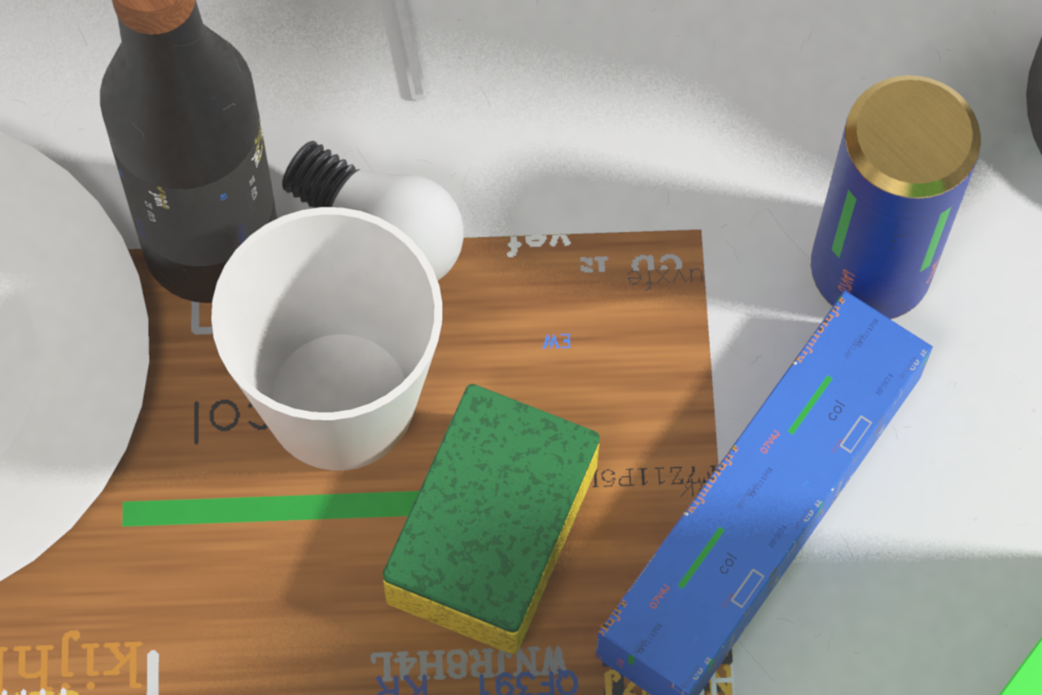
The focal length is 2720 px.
how wide the can is?
Close to 51 mm.
The cup: how wide?
Looks like 89 mm.
What's the camera's distance to the can?
The camera is 1053 mm from the can.
